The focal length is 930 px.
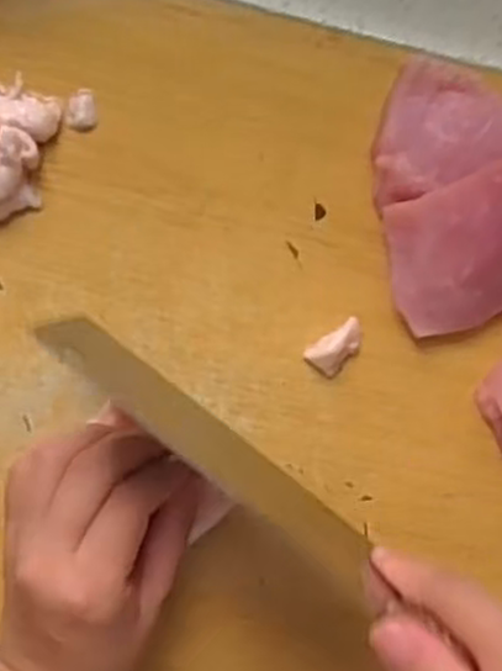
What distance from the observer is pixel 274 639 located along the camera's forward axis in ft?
1.391

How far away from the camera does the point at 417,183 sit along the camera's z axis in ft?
1.273

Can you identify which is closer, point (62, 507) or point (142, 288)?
point (62, 507)

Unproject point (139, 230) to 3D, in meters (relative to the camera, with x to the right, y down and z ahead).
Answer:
(-0.047, -0.044, 0.399)

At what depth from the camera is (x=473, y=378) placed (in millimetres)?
413

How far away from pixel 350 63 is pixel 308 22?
2.4 cm

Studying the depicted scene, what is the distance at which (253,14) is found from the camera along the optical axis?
1.315ft

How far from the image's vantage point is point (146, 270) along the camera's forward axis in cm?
40.0

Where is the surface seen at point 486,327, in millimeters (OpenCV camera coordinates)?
(101, -3, 410)

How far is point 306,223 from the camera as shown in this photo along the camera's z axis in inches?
15.87

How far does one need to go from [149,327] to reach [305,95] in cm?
11.7

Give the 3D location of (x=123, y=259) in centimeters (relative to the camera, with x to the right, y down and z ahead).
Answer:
(-5.4, -3.2, 39.9)

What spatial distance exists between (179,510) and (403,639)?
11.9 cm

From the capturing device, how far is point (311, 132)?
401 millimetres

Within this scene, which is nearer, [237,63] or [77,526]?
[77,526]

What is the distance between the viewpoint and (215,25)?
40.1 cm

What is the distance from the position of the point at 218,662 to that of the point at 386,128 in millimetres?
247

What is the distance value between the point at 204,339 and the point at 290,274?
0.152 feet

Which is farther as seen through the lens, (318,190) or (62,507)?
(318,190)

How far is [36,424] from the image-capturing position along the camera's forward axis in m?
0.400
